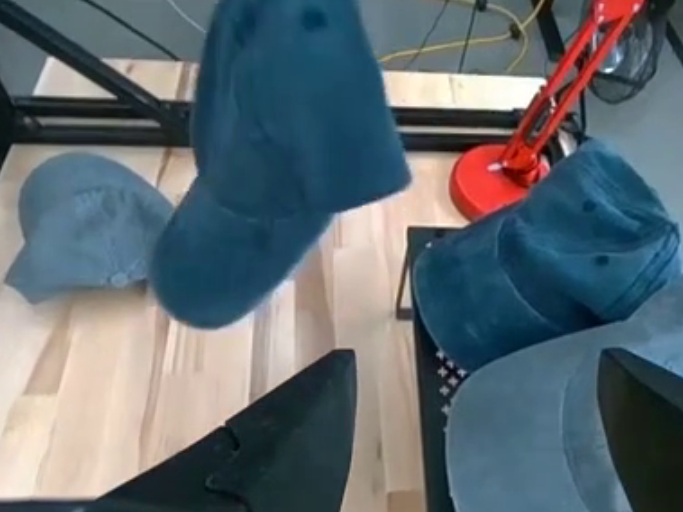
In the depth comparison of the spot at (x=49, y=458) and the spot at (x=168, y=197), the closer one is the spot at (x=49, y=458).
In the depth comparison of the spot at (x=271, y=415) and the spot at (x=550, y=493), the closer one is the spot at (x=271, y=415).
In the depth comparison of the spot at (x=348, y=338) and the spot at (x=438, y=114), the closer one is the spot at (x=348, y=338).
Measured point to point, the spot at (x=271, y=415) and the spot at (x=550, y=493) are 33 cm apart.
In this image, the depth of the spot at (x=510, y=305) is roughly 44 cm.
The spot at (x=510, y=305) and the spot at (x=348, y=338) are 26 cm apart.
